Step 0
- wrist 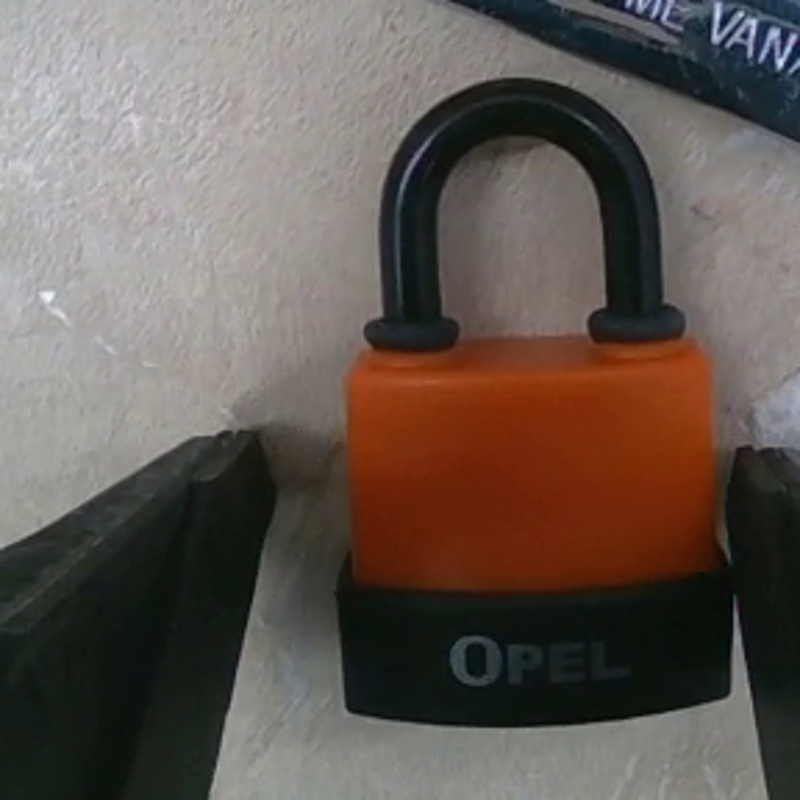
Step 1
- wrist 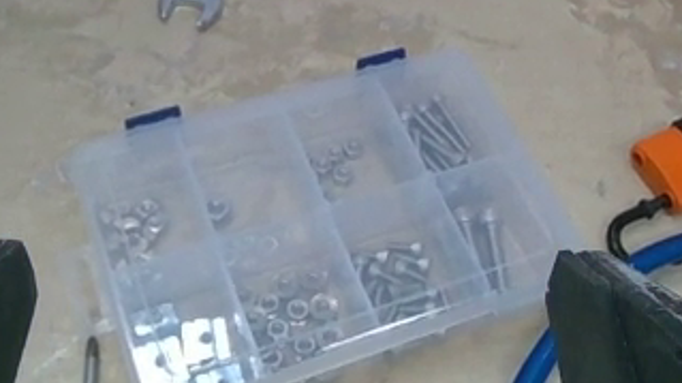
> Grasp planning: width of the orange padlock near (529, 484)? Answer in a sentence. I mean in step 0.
It measures about 0.041 meters.
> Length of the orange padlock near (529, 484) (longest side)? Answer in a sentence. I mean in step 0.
It's about 0.072 meters long.
